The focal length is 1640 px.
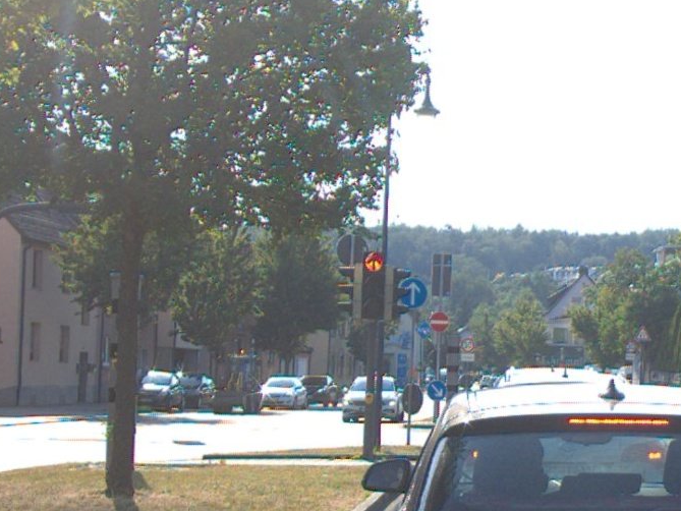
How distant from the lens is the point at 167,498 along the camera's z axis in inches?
702

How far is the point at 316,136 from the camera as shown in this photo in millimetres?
16440

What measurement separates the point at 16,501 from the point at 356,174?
4.84 meters

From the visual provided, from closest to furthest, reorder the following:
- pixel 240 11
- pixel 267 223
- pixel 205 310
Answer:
pixel 240 11
pixel 267 223
pixel 205 310

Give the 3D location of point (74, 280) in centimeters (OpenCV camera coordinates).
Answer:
(-1067, 103, 6862)

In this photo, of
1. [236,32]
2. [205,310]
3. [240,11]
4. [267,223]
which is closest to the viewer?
[240,11]

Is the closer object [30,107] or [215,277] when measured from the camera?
[30,107]

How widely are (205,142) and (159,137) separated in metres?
0.46

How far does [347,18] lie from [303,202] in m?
1.85

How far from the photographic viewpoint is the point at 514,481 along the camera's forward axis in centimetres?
543

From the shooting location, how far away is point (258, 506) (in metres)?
17.2

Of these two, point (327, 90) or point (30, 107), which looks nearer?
point (30, 107)

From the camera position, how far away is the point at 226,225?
1640cm

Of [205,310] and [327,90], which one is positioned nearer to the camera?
[327,90]

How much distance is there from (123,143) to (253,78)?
2.26 m

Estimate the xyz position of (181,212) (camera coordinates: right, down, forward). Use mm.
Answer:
(-1474, -385, 15864)

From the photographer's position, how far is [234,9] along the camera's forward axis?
15.4 meters

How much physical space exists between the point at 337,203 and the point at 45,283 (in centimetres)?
4914

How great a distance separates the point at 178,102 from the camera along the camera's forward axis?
15.1 meters

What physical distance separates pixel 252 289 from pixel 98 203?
6004 cm

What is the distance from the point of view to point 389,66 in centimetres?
1751

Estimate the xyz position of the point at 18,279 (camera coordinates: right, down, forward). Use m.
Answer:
(-11.76, 0.89, 62.83)

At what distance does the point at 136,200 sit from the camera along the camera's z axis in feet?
52.9
